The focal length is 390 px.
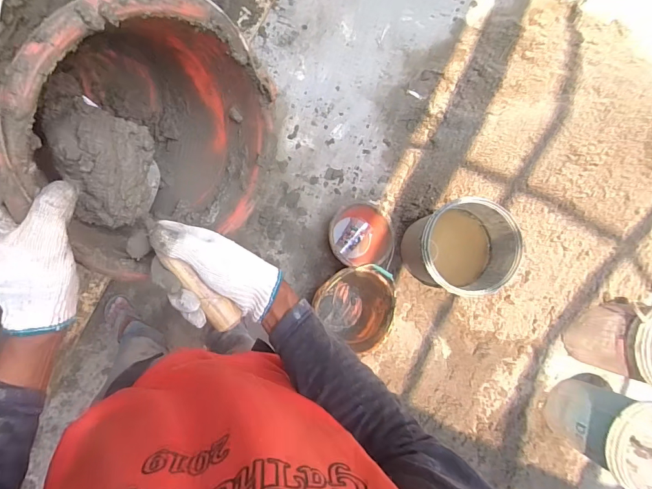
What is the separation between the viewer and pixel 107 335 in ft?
4.21

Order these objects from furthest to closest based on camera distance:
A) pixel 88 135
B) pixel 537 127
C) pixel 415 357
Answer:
pixel 415 357, pixel 537 127, pixel 88 135

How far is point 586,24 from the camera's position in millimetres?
1601

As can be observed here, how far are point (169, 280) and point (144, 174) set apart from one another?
0.414 ft

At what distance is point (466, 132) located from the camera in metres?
1.45

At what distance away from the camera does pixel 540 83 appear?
4.656 feet

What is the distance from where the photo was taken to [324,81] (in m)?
1.50

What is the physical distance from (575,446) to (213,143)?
1.75m

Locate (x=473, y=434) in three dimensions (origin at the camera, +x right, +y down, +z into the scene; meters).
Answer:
(0.551, 0.721, 1.540)

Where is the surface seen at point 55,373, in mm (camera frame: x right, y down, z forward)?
(-901, 427, 1233)

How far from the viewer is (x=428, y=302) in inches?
61.02

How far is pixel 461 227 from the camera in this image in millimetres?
1444

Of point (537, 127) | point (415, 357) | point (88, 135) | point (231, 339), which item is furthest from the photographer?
point (415, 357)

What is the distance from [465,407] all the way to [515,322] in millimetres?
380

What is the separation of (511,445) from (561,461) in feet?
0.82

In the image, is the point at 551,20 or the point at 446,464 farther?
the point at 551,20

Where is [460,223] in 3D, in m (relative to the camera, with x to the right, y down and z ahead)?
(0.475, -0.076, 1.453)

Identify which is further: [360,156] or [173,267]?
[360,156]

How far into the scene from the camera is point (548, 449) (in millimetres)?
1638

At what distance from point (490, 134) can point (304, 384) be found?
1275mm

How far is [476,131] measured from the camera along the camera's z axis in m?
1.43

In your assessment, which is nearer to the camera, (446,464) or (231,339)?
(446,464)

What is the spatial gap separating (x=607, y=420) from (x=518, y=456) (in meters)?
0.36
